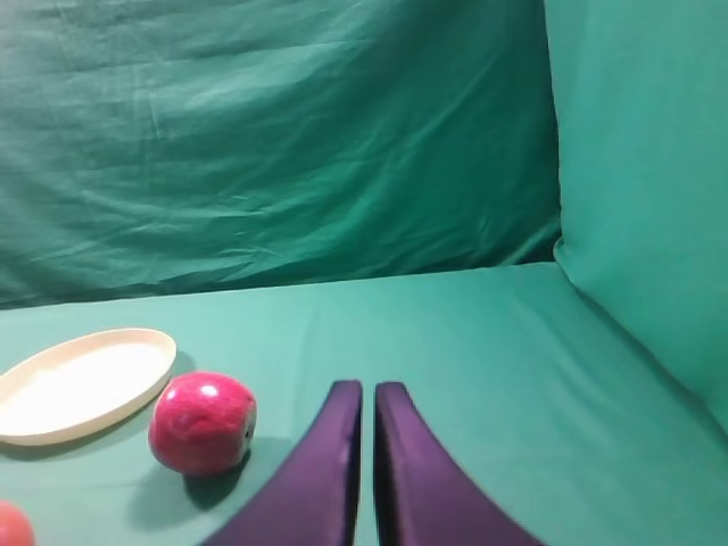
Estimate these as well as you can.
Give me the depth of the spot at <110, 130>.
around 29.1in
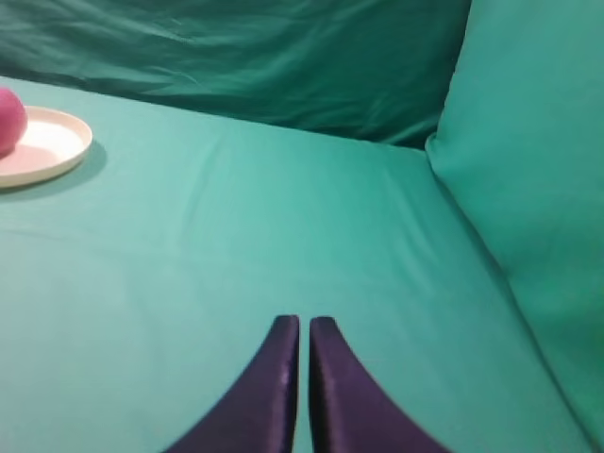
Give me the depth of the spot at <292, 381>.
around 3.6in
